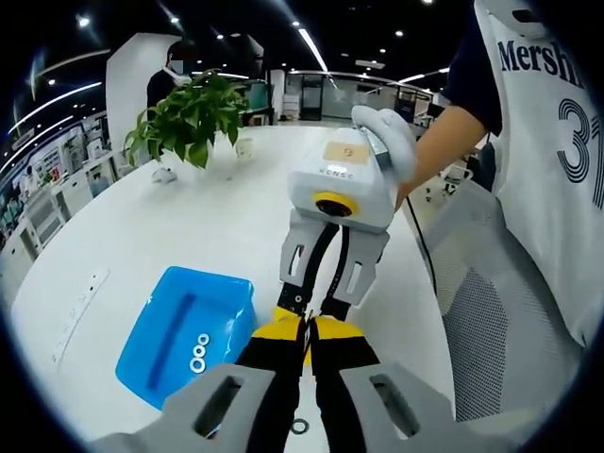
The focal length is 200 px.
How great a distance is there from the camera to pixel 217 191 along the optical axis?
498 mm

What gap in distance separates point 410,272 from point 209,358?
0.313m

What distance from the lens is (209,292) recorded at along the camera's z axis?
0.738 feet

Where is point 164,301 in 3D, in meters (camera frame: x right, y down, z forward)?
(-0.175, 0.092, 0.190)

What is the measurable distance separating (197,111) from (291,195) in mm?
426

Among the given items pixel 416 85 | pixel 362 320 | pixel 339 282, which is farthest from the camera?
pixel 416 85

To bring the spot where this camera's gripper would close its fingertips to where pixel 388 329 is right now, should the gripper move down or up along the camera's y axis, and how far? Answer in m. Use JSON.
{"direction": "down", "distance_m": 0.070}

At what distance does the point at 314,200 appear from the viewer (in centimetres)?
12.1

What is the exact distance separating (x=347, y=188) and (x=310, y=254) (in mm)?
77

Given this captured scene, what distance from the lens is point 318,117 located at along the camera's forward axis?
18.777ft

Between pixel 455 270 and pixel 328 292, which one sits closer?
pixel 328 292

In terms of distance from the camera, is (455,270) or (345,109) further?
(345,109)

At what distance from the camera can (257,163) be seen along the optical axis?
0.675 metres

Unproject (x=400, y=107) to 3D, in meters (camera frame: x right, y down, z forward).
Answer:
(2.901, -3.677, 4.772)

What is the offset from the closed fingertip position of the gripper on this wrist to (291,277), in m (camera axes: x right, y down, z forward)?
(-0.016, -0.016, 0.047)

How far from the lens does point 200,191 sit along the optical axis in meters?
0.500

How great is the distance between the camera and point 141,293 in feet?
0.731

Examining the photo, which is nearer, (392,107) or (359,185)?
(359,185)

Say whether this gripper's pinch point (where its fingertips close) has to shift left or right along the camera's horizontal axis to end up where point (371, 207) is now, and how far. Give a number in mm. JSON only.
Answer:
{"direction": "right", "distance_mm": 35}

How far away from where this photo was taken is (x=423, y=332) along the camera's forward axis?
7.91 inches

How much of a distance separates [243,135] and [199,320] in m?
1.217

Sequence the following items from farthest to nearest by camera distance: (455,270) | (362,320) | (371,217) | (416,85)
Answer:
(416,85)
(455,270)
(362,320)
(371,217)

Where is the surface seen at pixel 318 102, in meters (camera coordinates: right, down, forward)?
(0.411, -3.992, 5.460)

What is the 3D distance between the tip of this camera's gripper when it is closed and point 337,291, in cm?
4.1

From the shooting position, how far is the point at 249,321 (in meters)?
0.204

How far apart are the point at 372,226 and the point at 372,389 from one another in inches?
4.52

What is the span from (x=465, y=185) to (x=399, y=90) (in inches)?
255.80
